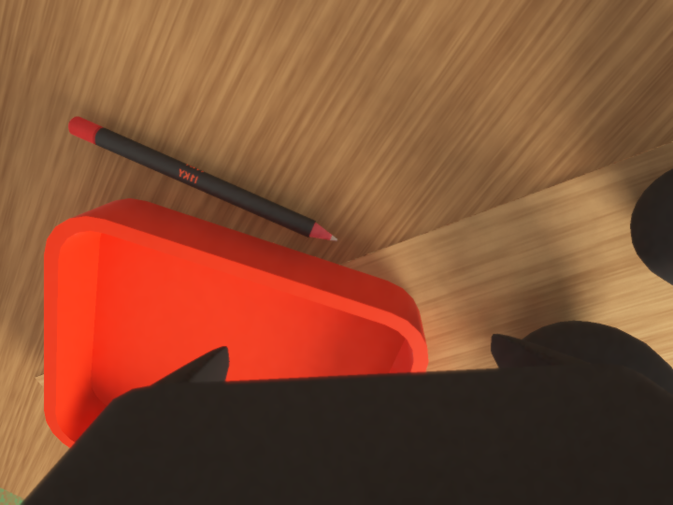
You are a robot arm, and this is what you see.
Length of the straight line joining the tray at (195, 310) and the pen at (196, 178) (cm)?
roughly 7.1 cm
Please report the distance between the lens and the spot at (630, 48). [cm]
I'd say 13.9 cm.
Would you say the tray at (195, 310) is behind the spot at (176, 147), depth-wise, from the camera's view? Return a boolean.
True
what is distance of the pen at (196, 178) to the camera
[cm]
16.4 cm, roughly.
